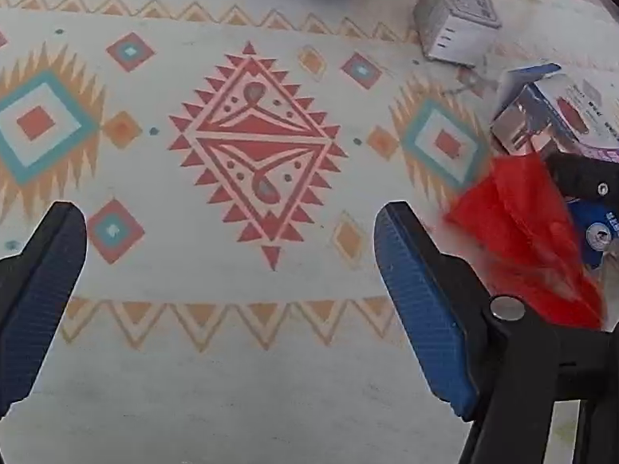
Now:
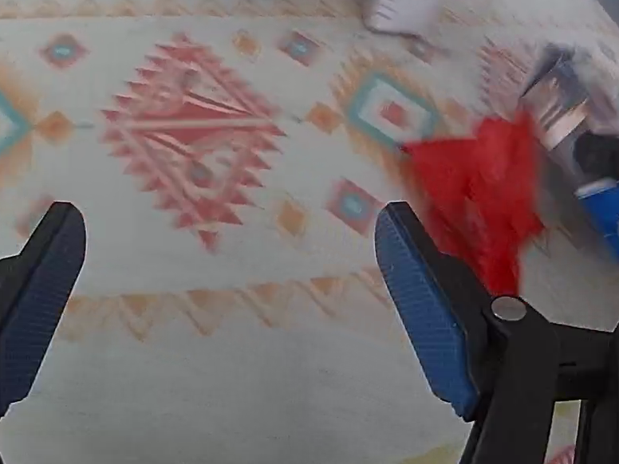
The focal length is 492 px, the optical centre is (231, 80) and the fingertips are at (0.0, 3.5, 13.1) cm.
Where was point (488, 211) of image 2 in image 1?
[529, 246]
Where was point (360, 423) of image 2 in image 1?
[399, 438]
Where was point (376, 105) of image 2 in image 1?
[430, 134]
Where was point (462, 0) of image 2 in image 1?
[510, 33]
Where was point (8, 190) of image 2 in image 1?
[70, 190]
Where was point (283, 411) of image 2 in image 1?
[331, 423]
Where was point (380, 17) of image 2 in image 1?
[439, 47]
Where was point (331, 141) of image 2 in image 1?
[389, 166]
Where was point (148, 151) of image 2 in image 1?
[215, 162]
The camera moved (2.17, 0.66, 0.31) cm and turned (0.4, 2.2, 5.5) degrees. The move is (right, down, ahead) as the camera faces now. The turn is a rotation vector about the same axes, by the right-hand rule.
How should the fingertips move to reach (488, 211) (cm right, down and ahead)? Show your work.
Match in image 1: (529, 246)
Lens distortion: too large to triangulate
Depth by eye: about 16.6 cm
Right of the camera: about 9.9 cm
Down from the camera: about 5.1 cm
From the fingertips = (right, down, depth) - fingertips = (9.9, 5.1, 16.6) - (0.0, 3.5, 13.1) = (9.9, 1.6, 3.5) cm
Is that point where the fingertips would close? no
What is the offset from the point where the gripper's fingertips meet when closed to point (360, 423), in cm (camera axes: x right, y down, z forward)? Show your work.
Match in image 1: (399, 438)
Lens distortion: too large to triangulate
Depth by eye: about 12.4 cm
Right of the camera: about 4.1 cm
Down from the camera: about 10.9 cm
From the fingertips = (right, down, depth) - fingertips = (4.1, 10.9, 12.4) - (0.0, 3.5, 13.1) = (4.1, 7.4, -0.7) cm
Is that point where the fingertips would close? no
